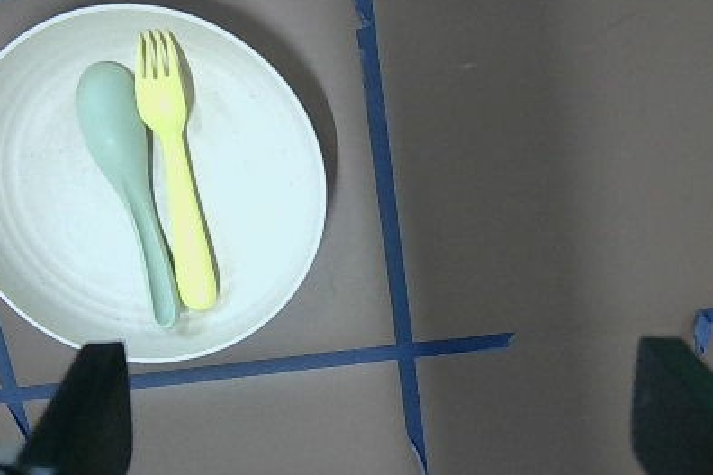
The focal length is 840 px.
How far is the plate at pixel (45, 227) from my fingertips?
About 13.7 in.

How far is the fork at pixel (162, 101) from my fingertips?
About 11.6 in.

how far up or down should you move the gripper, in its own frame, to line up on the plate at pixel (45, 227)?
2.5 in down.

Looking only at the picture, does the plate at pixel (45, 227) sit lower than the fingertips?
No.

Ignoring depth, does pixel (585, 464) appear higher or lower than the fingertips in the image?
Lower.

